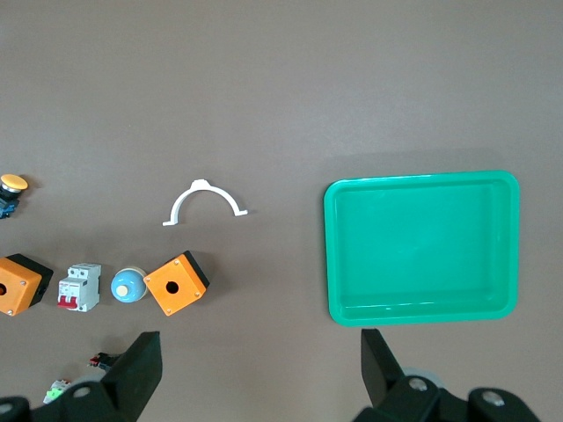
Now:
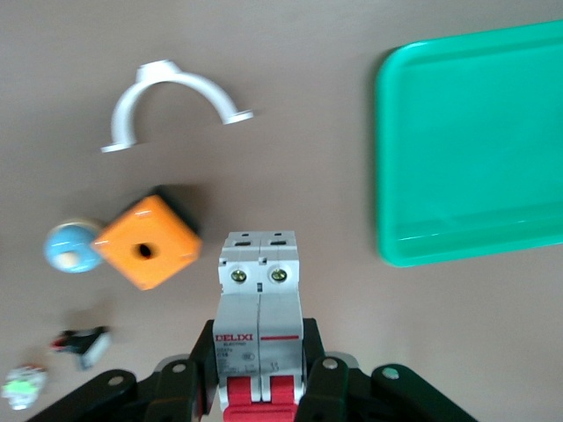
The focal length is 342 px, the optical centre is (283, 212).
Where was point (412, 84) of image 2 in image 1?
[347, 203]
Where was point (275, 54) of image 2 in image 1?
[267, 180]
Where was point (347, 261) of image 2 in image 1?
[309, 320]
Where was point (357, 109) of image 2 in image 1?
[314, 215]
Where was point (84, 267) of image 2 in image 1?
[130, 299]
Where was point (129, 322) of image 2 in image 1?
hidden
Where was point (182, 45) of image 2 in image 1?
[216, 172]
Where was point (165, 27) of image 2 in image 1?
[209, 163]
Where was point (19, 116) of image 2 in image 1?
[120, 202]
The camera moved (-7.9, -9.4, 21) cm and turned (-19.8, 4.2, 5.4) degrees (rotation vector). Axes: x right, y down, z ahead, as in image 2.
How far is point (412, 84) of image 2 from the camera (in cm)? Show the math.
Match in image 1: (347, 203)
Lens distortion: small
Corrected for the turn = (347, 203) rotated by (19.8, -4.2, -5.4) degrees = (318, 74)
Shift in x = 318 - 412 = -94 px
Pixels from centre = 318 - 283 = 35 px
Depth = (focal length × move right - pixels from centre × move ahead) / shift = (342 × (-7.9) - 35 × 21) / (-94) = (-2701.8 - 735) / (-94) = -3436.8 / (-94) = 36.6 cm
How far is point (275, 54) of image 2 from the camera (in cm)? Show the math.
Match in image 1: (267, 180)
Lens distortion: small
Corrected for the turn = (267, 180) rotated by (19.8, -4.2, -5.4) degrees = (229, 54)
Shift in x = 229 - 275 = -46 px
Pixels from centre = 229 - 283 = -54 px
Depth = (focal length × move right - pixels from centre × move ahead) / shift = (342 × (-7.9) - (-54) × 21) / (-46) = (-2701.8 - (-1134)) / (-46) = -1567.8 / (-46) = 34.1 cm
